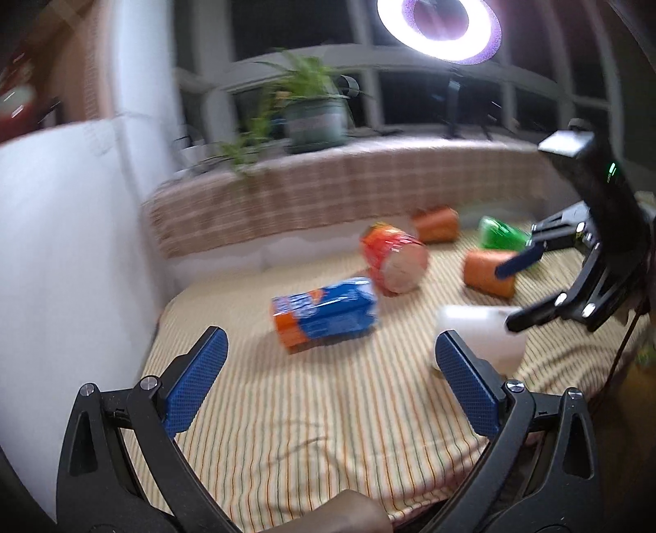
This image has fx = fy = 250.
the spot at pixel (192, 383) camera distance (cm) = 7.3
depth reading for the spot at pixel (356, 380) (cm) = 25.4
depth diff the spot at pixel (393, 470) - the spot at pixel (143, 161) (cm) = -25.3
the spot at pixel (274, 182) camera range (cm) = 42.4
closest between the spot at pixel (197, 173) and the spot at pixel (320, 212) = spot at pixel (320, 212)
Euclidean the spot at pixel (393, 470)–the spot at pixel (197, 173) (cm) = 67.4
